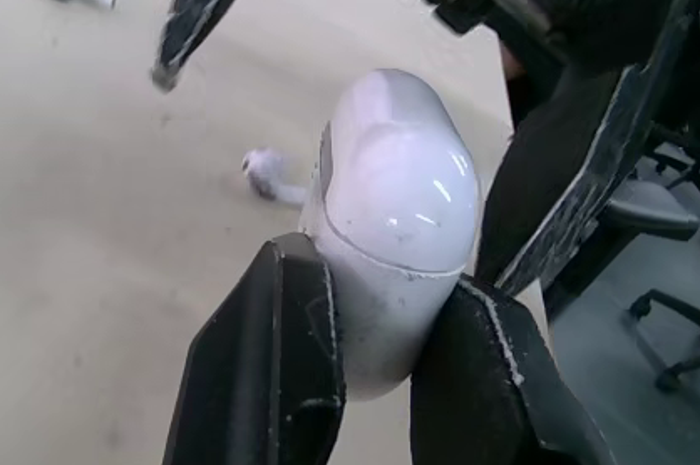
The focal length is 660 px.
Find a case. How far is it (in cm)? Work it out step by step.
Pixel: (396, 213)
Edges: (317, 250), (479, 203)
Size in the image = √((479 − 317)² + (250 − 203)²) = 169 px
True size ≈ 2.1 cm
Depth = focal length × true size / size in the image = 660 × 2.1 / 169 = 8.2 cm
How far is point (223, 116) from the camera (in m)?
0.288
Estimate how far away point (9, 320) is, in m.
0.157
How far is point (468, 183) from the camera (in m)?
0.082
